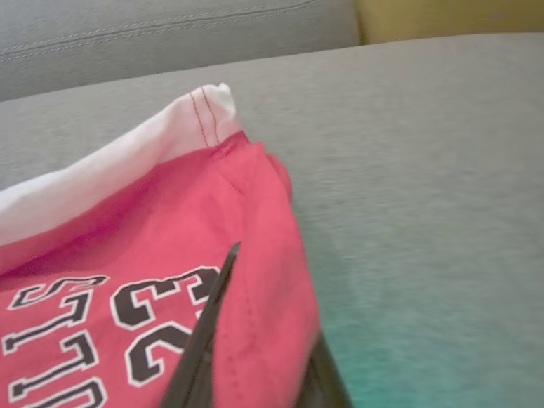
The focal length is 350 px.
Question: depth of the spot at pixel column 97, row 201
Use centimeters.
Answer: 13 centimeters

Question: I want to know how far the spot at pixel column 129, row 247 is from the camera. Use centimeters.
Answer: 13 centimeters

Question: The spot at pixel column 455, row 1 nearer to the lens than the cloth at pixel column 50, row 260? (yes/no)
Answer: no

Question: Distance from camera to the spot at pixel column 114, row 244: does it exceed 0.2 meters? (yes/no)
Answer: no

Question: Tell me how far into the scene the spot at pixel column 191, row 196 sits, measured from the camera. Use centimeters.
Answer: 13 centimeters

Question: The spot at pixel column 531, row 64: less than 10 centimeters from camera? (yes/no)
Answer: no

